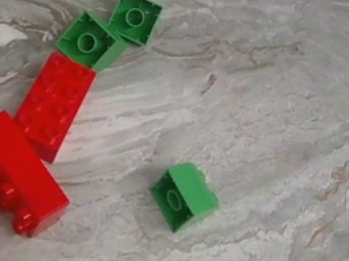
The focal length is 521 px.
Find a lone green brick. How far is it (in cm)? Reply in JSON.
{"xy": [182, 195], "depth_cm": 29.9}
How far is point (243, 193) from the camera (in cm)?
35.1
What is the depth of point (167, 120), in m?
0.359
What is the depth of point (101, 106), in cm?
34.6
